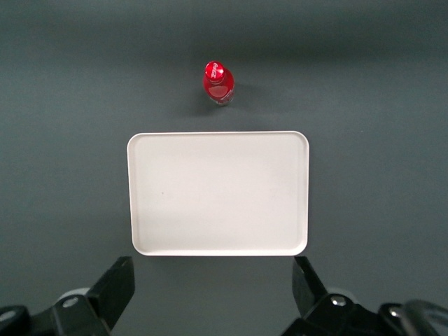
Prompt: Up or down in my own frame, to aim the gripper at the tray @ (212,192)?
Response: Down.

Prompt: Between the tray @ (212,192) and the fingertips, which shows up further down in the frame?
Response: The fingertips.

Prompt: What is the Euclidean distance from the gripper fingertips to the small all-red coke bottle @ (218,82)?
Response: 12.6 inches.

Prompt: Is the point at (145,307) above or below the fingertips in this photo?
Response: Below.

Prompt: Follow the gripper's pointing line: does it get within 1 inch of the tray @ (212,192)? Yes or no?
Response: No.

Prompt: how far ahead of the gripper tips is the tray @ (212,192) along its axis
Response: 16.3 inches.

